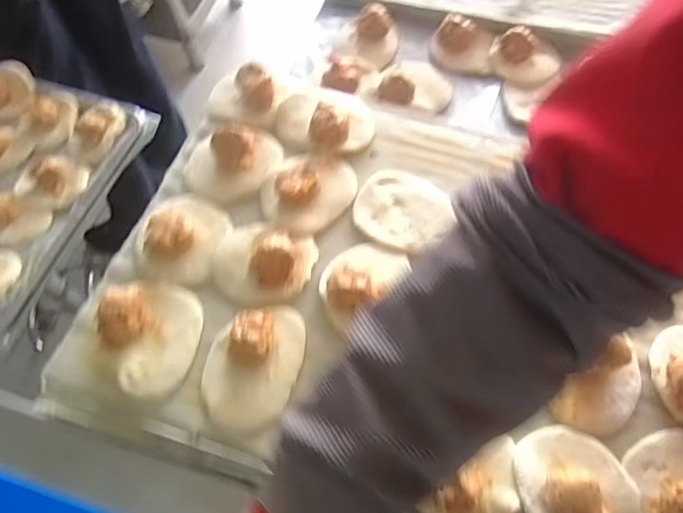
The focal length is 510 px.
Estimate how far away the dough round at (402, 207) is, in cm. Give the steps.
Edge pixels: (359, 188), (449, 227)
True span ≈ 9.8 cm
Span in the image = √((449 - 359)² + (227 - 188)²) = 98 px
Distance from the camera = focal length × true span / span in the image = 510 × 9.8 / 98 = 51.0 cm
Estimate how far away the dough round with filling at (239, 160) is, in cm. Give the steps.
Edge pixels: (258, 129), (205, 199)
True span ≈ 9.0 cm
Span in the image = √((258 - 205)² + (199 - 129)²) = 88 px
Distance from the camera = focal length × true span / span in the image = 510 × 9.0 / 88 = 52.2 cm
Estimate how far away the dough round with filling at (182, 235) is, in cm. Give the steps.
Edge pixels: (198, 198), (161, 280)
True span ≈ 8.5 cm
Span in the image = √((198 - 161)² + (280 - 198)²) = 90 px
Distance from the camera = focal length × true span / span in the image = 510 × 8.5 / 90 = 48.2 cm
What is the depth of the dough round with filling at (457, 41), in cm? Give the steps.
Edge pixels: (429, 45), (493, 45)
True span ≈ 8.3 cm
Span in the image = 493 - 429 = 64 px
Distance from the camera = focal length × true span / span in the image = 510 × 8.3 / 64 = 66.1 cm
